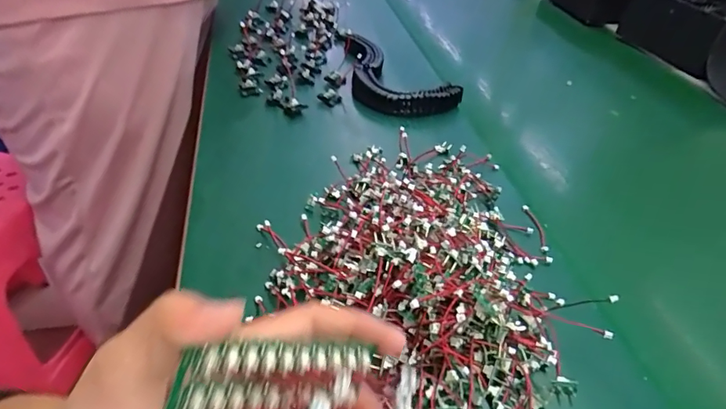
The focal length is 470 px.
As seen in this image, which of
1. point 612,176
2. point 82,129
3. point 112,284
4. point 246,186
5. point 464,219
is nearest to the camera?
point 464,219

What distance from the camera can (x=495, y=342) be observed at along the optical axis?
0.297 metres

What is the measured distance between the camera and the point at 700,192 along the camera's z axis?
806 mm

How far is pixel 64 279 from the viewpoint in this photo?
2.561ft

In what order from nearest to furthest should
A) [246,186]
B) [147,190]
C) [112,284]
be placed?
[246,186] → [147,190] → [112,284]

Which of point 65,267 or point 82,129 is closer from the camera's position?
point 82,129

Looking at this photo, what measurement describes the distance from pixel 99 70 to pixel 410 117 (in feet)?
1.176

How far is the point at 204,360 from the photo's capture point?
16.8 cm

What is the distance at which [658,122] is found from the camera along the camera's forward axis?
84.7 centimetres

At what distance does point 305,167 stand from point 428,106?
15.9 cm

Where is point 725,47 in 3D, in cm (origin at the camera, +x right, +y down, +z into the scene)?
(56.6, -24.5, 72.9)

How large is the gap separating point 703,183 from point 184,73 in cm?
84.4

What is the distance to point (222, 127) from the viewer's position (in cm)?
53.9

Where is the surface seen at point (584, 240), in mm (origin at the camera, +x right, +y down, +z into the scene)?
(486, 78, 1028)

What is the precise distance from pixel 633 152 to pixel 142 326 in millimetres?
979

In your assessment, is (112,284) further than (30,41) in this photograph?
Yes

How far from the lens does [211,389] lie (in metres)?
0.174

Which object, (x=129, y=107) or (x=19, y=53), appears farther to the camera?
(x=129, y=107)

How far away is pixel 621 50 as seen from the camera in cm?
88.0

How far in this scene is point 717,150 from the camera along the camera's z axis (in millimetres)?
768

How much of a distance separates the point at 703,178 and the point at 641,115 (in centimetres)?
15.9

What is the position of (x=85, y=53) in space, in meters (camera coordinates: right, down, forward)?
(-0.306, -0.167, 0.519)

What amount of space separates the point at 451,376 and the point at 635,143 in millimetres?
822
